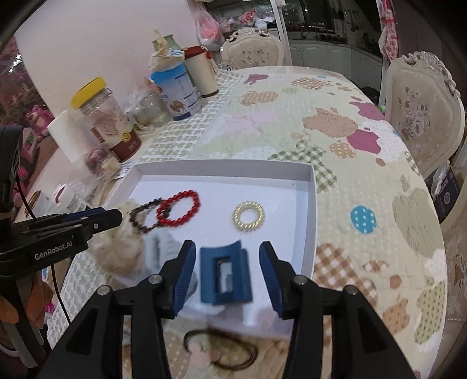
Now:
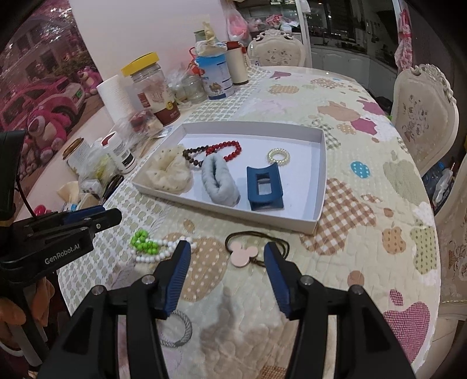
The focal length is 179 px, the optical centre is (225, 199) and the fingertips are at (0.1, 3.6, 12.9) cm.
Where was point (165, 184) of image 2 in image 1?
[114, 262]
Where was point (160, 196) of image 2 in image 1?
[113, 272]
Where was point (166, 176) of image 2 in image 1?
[115, 250]
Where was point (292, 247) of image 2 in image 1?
[260, 351]
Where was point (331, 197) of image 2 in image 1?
[320, 278]
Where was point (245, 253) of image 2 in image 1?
[206, 357]
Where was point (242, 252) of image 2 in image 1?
[202, 356]
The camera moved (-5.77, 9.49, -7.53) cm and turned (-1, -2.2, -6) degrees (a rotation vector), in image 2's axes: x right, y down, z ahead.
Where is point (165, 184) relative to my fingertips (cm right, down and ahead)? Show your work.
In image 1: (114, 262)
Lens distortion: too large to triangulate
Depth by eye ~ 28.4 cm
Right of the camera ~ -9.8 cm
Down from the camera ~ -2.5 cm
From the fingertips = (right, down, depth) - fingertips = (-9.8, -2.5, 28.4) - (0.1, 3.6, 12.9) = (-9.9, -6.1, 15.5) cm
Is that point where the fingertips would close? no
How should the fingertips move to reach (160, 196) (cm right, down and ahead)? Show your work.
In image 1: (113, 272)
Lens distortion: too large to triangulate
Depth by eye ~ 30.6 cm
Right of the camera ~ -11.7 cm
Down from the camera ~ -0.5 cm
From the fingertips = (right, down, depth) - fingertips = (-11.7, -0.5, 30.6) - (0.1, 3.6, 12.9) = (-11.8, -4.1, 17.7) cm
Is that point where the fingertips would close? no
